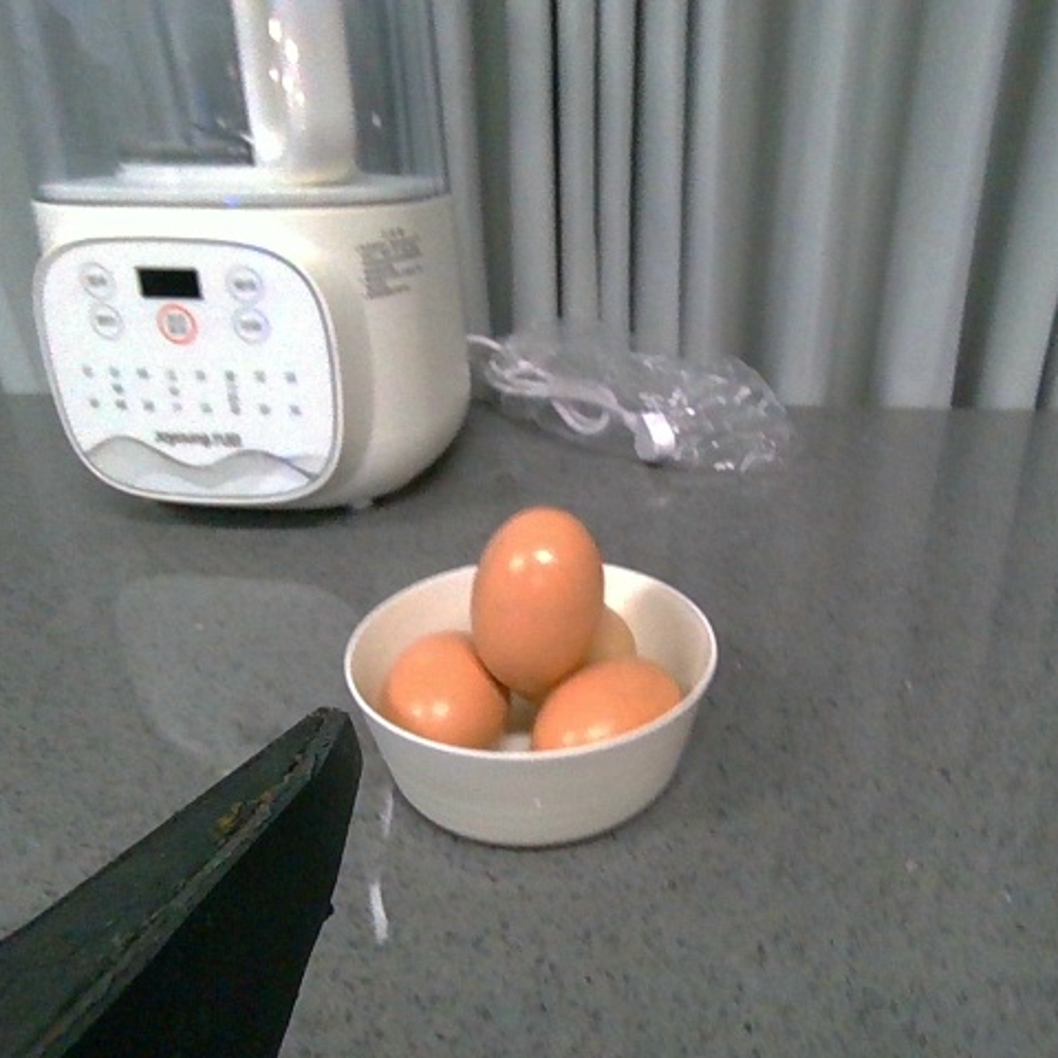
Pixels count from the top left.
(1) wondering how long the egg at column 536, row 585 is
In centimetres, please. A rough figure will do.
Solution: close to 6 centimetres
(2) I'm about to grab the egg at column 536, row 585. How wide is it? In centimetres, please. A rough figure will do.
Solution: 4 centimetres or so.
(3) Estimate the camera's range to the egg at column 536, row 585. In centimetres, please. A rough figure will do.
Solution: I'd estimate 27 centimetres.
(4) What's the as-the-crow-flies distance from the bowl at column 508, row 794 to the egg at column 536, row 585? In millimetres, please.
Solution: Close to 63 millimetres.
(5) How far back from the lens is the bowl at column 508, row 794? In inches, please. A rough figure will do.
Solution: Looks like 10 inches.
